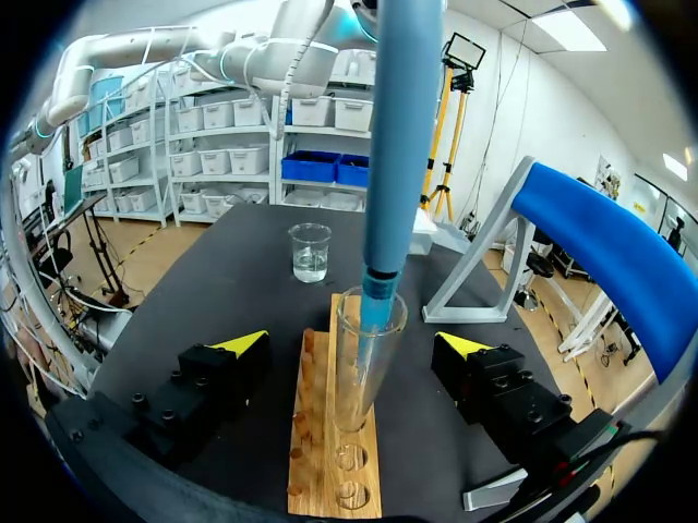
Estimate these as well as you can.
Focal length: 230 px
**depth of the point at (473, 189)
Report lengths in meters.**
The depth is 2.242m.

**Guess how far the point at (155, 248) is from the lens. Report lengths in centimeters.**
Somewhere near 155.2cm.

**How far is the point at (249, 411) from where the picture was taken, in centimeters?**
Its depth is about 18.6cm.

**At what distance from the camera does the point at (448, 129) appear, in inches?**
Roughly 73.9in.

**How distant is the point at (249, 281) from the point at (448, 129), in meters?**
They're about 2.270m apart.

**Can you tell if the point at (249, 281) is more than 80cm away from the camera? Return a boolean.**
false

